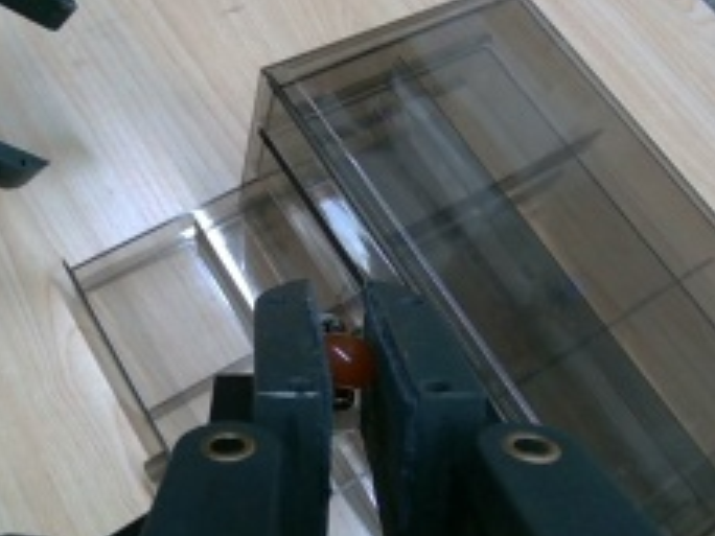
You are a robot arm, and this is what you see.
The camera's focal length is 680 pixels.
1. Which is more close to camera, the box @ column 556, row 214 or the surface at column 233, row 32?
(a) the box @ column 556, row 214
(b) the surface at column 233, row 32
(a)
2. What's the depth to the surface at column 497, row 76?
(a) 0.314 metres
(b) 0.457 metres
(a)
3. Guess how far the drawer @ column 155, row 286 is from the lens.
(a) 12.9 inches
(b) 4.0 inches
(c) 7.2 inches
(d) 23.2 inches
(a)
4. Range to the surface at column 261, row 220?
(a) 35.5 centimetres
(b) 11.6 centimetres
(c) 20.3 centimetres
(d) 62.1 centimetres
(a)
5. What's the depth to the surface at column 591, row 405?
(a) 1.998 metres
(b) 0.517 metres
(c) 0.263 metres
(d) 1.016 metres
(c)
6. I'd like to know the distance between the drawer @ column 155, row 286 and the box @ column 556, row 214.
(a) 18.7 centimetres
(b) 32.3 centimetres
(a)
